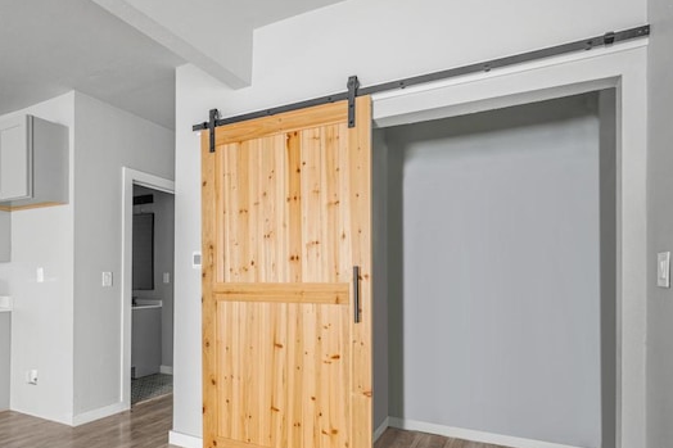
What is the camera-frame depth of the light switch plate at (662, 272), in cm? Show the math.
Edges: (664, 251), (663, 287)
Physical size across the line of sight ≈ 12.8 cm
Size in pixels = √((664 − 663)² + (287 − 251)²) = 36 px
Focal length ≈ 440 px
Depth = focal length × physical size ÷ size in pixels = 440 × 12.8 ÷ 36 = 156.4 cm
